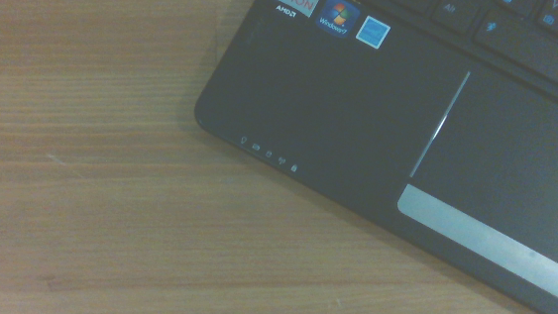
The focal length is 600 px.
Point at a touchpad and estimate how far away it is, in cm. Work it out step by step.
Pixel: (499, 156)
Endpoints: (483, 222), (548, 100)
Size in the image = √((548 - 483)² + (222 - 100)²) = 138 px
Actual size ≈ 5.7 cm
Depth = focal length × actual size / size in the image = 600 × 5.7 / 138 = 24.8 cm
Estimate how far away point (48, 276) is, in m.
0.249
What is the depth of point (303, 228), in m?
0.249
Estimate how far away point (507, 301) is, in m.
0.241
